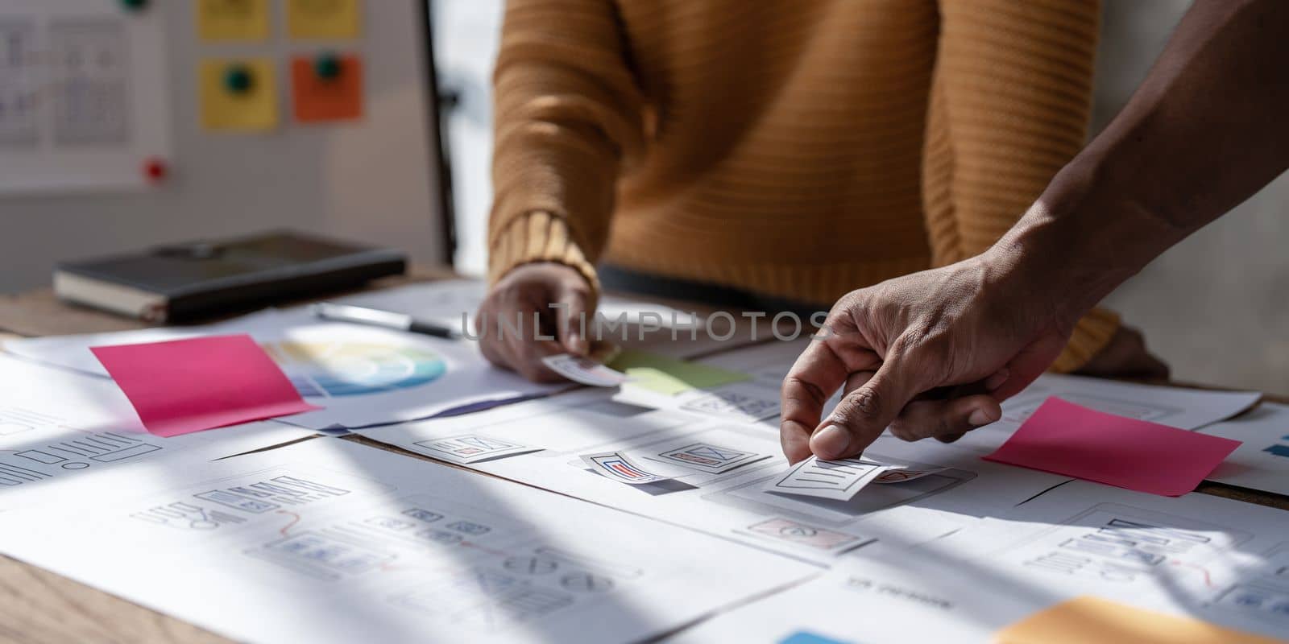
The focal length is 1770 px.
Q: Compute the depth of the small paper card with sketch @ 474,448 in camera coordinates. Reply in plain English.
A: The depth is 31.7in.
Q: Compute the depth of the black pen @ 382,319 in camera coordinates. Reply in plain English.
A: The depth is 42.0in.
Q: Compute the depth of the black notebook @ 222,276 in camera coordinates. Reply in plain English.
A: The depth is 44.2in.
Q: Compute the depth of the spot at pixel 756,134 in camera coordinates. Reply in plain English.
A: The depth is 45.0in.
